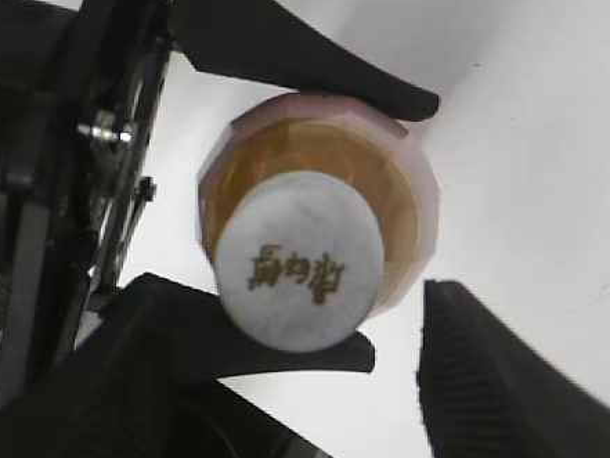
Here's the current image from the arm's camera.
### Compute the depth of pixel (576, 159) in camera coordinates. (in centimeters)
32.4

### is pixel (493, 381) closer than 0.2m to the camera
yep

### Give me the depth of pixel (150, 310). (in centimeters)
10.5

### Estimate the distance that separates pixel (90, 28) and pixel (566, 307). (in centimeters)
27.0

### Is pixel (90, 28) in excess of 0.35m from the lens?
nope

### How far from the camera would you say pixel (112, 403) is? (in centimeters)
8.9

